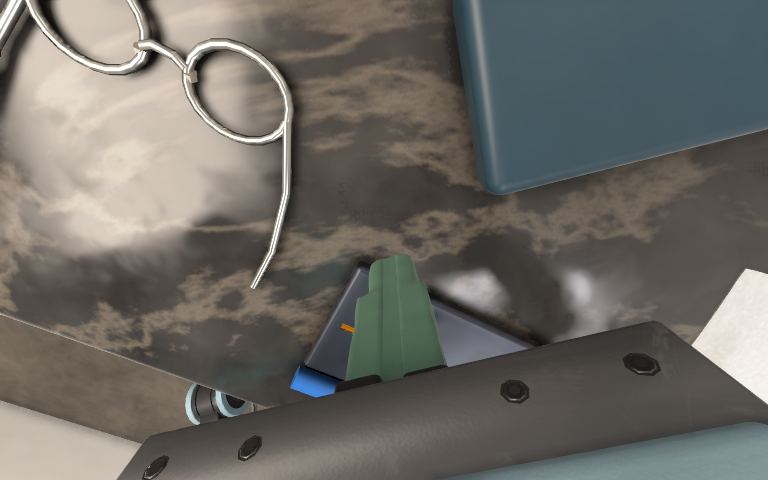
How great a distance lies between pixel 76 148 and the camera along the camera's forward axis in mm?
170

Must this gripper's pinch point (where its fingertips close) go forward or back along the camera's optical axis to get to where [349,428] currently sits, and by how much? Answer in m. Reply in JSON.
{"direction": "back", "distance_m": 0.095}

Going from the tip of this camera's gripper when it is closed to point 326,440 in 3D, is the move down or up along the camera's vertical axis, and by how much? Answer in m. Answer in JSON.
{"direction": "down", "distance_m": 0.019}

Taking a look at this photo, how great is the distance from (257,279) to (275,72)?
0.392 feet

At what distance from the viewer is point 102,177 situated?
6.94 inches

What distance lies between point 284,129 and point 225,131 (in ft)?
0.104

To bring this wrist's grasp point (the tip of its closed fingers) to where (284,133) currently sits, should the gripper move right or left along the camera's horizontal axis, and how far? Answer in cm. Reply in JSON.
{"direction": "left", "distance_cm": 5.7}

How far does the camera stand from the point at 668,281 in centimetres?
20.1

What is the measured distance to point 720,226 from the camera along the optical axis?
0.610ft

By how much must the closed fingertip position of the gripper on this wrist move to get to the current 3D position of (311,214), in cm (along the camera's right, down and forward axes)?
(-4.9, -3.2, 3.3)

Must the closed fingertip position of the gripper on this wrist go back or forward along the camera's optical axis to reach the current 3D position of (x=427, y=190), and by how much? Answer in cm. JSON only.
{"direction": "forward", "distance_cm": 2.7}

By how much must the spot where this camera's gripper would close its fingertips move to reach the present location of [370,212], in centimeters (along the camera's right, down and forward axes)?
(-1.3, -3.3, 3.2)

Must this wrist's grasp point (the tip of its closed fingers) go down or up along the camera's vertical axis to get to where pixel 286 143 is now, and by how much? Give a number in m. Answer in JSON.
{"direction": "up", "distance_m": 0.068}

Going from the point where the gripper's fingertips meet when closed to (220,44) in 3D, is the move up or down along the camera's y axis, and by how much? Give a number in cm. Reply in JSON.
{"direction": "up", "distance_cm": 10.8}

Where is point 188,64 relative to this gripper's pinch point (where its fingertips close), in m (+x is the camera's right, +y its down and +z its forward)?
(-0.100, -0.101, -0.003)

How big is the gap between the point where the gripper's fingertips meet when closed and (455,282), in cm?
6.6

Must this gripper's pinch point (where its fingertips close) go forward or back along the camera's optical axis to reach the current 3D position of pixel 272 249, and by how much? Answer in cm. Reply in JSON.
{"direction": "forward", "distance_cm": 3.6}

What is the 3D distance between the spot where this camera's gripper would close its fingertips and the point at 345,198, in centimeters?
5.7

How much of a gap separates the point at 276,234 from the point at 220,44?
9.7cm

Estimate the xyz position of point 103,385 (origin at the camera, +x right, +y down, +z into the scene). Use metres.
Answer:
(-1.135, 0.589, 1.245)
